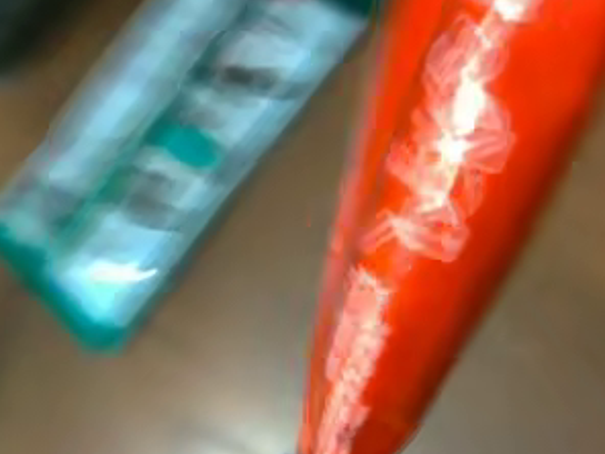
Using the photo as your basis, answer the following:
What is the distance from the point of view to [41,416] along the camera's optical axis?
421mm

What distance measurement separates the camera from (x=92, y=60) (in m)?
0.486

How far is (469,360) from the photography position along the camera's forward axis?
34.5 centimetres

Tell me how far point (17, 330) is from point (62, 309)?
0.148ft

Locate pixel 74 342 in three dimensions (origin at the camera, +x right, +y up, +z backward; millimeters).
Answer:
(-148, -75, -428)

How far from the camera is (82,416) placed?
16.19 inches

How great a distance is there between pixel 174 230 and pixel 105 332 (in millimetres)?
79

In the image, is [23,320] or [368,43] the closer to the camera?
[368,43]

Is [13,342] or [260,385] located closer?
[260,385]

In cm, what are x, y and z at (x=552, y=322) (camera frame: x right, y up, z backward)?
(12.9, -4.9, -33.7)

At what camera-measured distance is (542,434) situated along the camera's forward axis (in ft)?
1.064

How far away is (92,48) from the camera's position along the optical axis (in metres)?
0.489

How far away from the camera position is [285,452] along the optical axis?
363 mm

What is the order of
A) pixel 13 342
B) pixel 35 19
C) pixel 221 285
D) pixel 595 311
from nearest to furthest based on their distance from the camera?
pixel 595 311 → pixel 221 285 → pixel 13 342 → pixel 35 19

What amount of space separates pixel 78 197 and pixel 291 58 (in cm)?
16.6

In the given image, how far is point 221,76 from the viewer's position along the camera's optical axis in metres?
0.426

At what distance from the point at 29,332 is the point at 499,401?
0.304 meters

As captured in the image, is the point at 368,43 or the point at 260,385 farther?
the point at 368,43

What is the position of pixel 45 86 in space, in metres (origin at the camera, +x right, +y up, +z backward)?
(-0.189, 0.103, -0.495)

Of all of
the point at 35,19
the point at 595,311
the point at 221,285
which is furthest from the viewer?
the point at 35,19

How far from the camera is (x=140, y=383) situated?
40.4 centimetres

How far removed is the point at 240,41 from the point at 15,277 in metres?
0.222

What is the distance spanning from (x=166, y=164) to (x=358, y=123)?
4.87 inches
